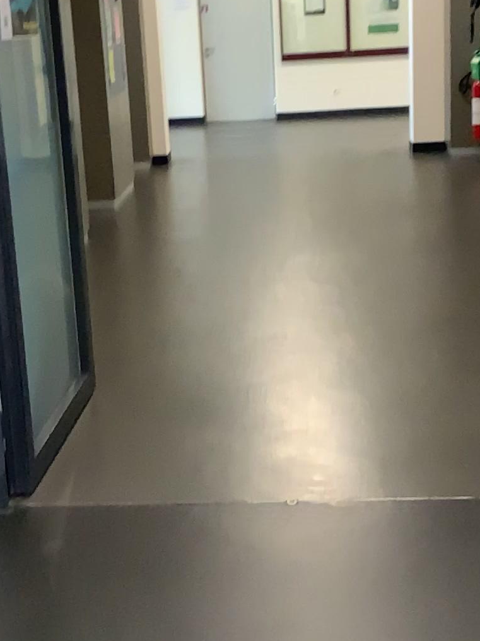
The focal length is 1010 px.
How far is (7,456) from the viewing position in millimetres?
3158

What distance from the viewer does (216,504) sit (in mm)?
3113

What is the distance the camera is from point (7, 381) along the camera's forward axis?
3.08 meters

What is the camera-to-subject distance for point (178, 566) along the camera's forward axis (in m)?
2.78

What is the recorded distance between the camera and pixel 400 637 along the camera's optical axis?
243 centimetres

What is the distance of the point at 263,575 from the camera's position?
271 centimetres

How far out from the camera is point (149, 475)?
3.32 m

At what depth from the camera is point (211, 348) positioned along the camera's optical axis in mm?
4488

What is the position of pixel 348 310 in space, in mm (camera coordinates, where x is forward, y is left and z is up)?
(4881, -520, 51)

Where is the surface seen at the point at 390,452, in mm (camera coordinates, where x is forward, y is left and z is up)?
(3395, -496, -430)

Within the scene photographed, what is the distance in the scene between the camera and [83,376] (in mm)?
4069
